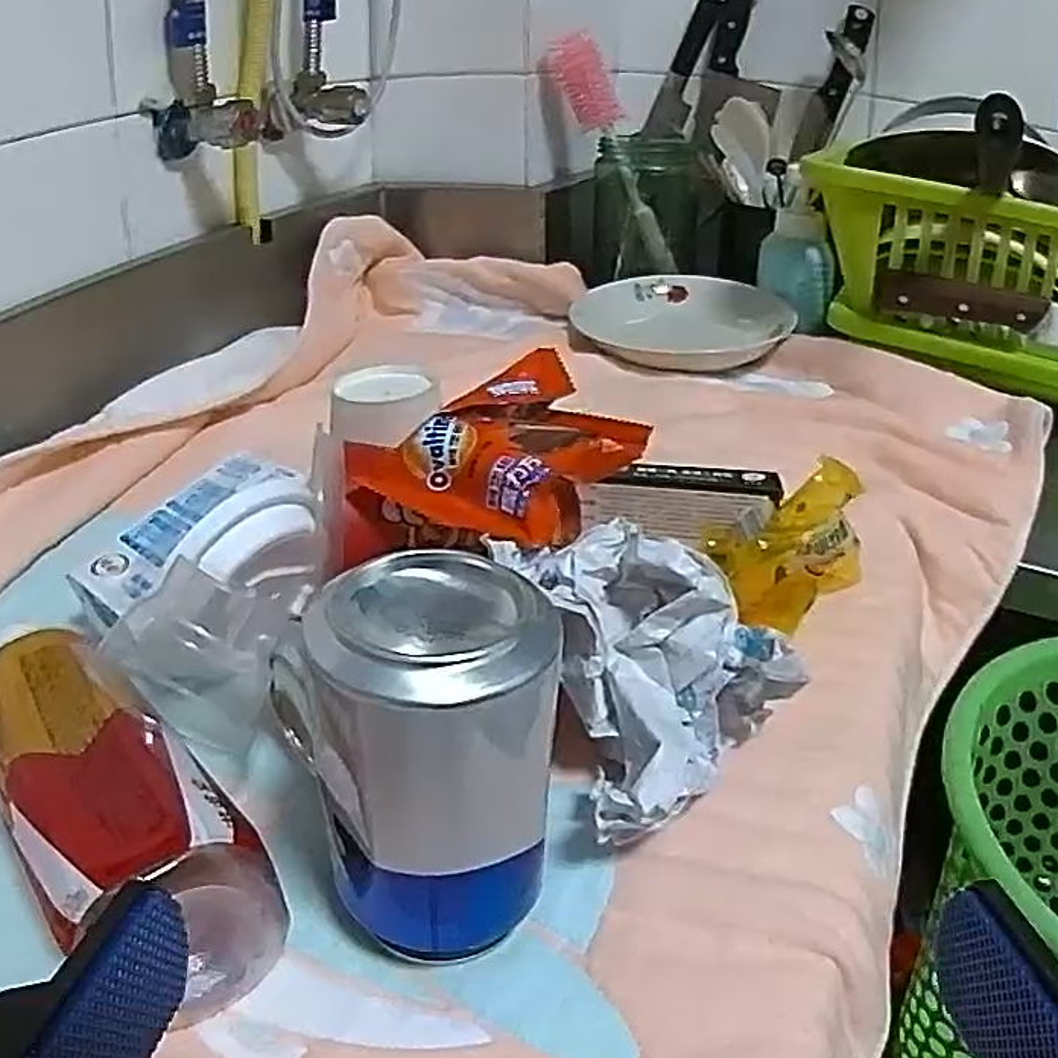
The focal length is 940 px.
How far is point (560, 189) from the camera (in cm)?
78.3
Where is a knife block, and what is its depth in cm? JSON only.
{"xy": [741, 236], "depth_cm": 82.6}
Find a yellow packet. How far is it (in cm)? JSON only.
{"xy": [800, 557], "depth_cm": 39.2}
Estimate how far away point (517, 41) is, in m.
0.712
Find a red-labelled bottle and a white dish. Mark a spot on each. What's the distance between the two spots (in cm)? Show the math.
Red-labelled bottle: pixel (85, 777), depth ≈ 24.3 cm
White dish: pixel (678, 321), depth ≈ 77.4 cm
Difference across the image ≈ 38.5 cm
Depth difference = 77.4 - 24.3 = 53.1 cm
Straight-line distance = sqrt(difference across the image^2 + depth difference^2) = sqrt(38.5^2 + 53.1^2) = 65.6 cm
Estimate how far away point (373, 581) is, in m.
0.235
